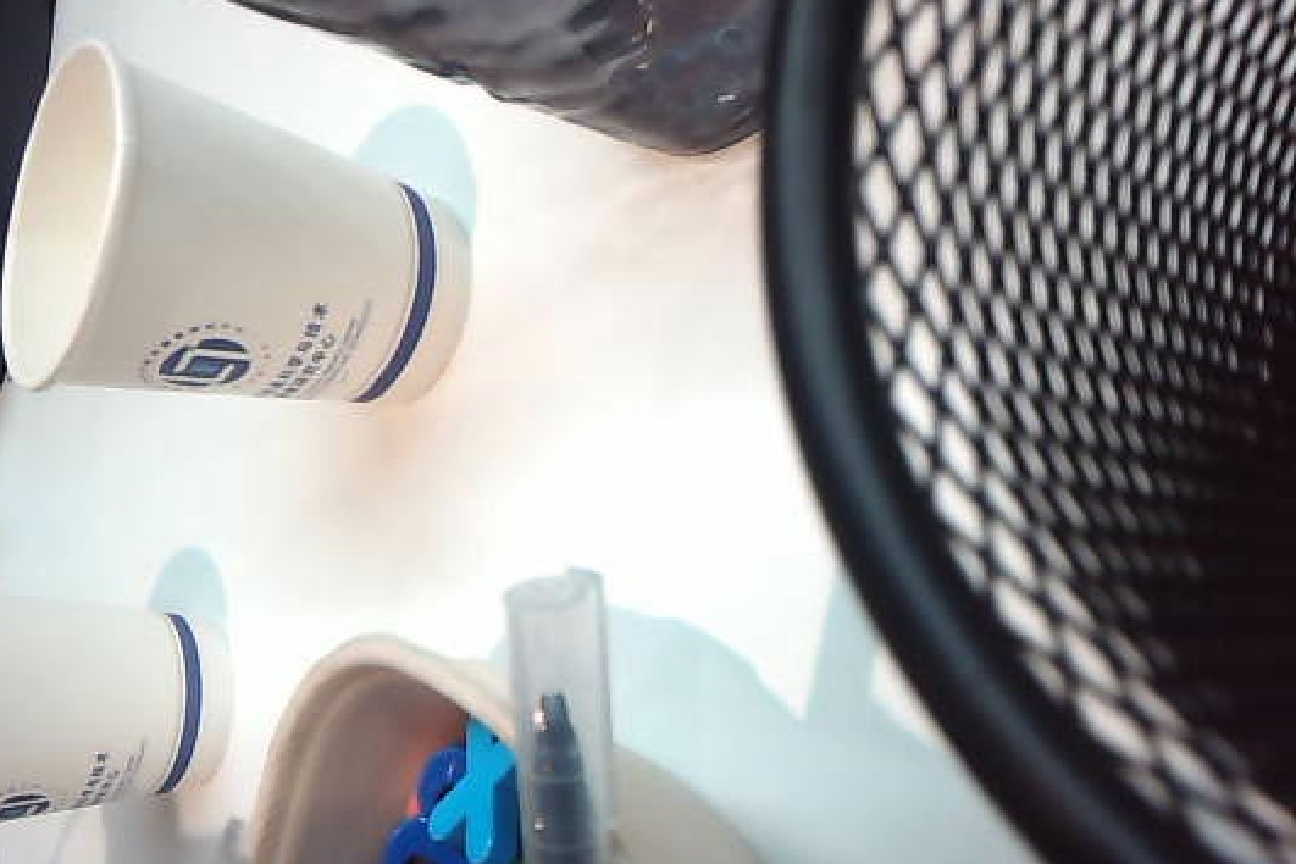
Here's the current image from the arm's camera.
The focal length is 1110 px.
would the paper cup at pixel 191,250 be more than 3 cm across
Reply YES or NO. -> YES
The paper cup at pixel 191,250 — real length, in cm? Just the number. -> 10.4
